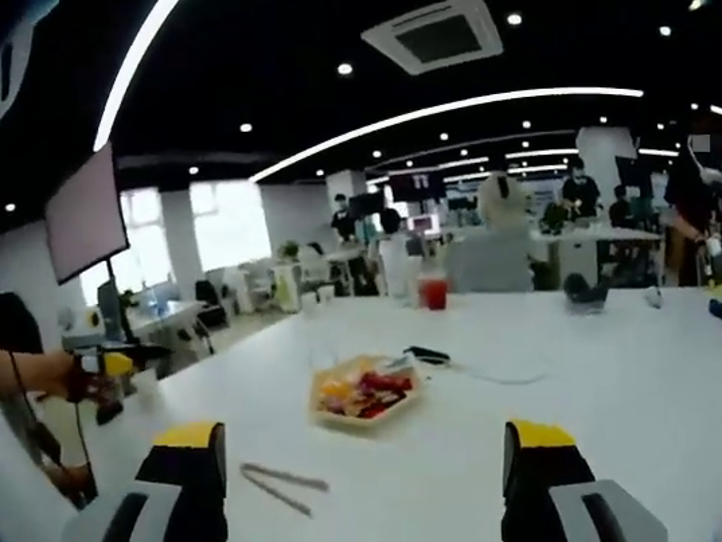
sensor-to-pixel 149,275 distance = 3.79 metres.
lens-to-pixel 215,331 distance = 2.27 metres.
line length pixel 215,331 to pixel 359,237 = 2.70 metres.
